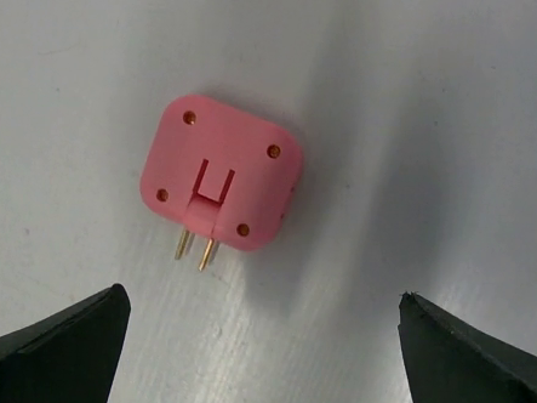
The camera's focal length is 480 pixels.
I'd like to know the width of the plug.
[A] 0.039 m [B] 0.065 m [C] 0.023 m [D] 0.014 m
B
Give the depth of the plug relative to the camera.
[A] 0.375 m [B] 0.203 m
B
